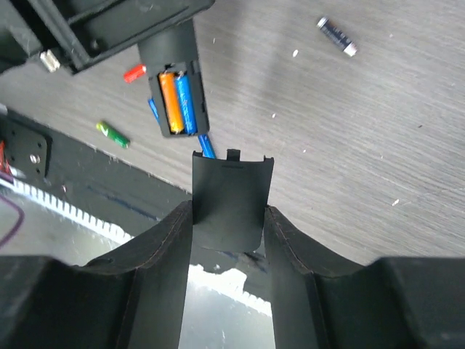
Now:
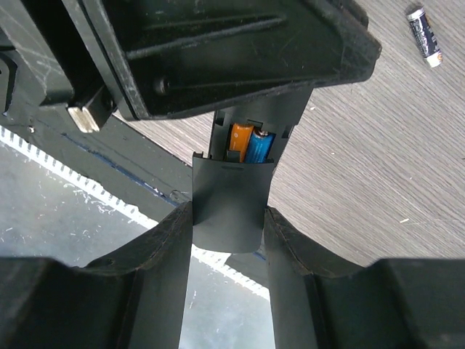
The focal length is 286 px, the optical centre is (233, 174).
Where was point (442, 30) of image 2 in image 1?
[348, 28]
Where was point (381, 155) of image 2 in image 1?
[346, 141]
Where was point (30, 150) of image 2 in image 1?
[64, 209]
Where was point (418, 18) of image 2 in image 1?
[323, 24]
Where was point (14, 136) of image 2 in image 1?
[52, 198]
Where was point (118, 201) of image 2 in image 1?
hidden
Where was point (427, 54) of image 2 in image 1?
[343, 48]
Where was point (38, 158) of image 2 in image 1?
[71, 215]
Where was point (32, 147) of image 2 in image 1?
[65, 205]
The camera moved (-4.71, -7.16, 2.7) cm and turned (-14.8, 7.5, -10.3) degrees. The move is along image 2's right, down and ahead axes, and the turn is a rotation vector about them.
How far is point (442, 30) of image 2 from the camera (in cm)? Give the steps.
Same point in image 1: (348, 28)
Lens distortion: small
Without the rotation = (348, 28) rotated by (14.8, -7.5, 10.3) degrees = (356, -45)
Shift in x = 356 - 442 = -86 px
Pixels from centre = 356 - 233 = 123 px
Depth = (focal length · move right - pixels from centre · move ahead) / shift = (286 · (-4.71) - 123 · 2.7) / (-86) = (-1347.06 - 332.1) / (-86) = -1679.16 / (-86) = 19.5 cm
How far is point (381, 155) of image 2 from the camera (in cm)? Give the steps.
Same point in image 1: (346, 141)
Lens distortion: small
Without the rotation = (346, 141) rotated by (14.8, -7.5, 10.3) degrees = (320, 84)
Shift in y = 84 - 155 = -71 px
Pixels from centre = 84 - 174 = -90 px
Depth = (focal length · move down - pixels from centre · move ahead) / shift = (286 · (-7.16) - (-90) · 2.7) / (-71) = (-2047.76 - (-243)) / (-71) = -1804.76 / (-71) = 25.4 cm
